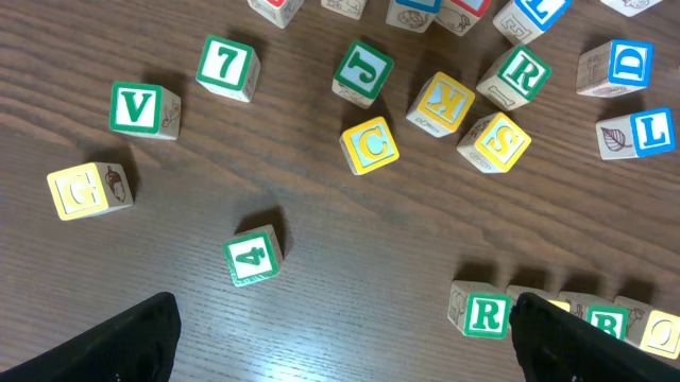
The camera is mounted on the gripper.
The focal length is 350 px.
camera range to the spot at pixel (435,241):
25.8cm
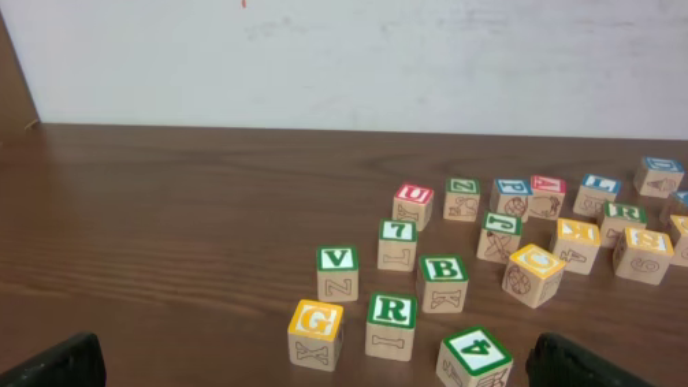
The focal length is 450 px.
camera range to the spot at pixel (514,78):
57.5cm
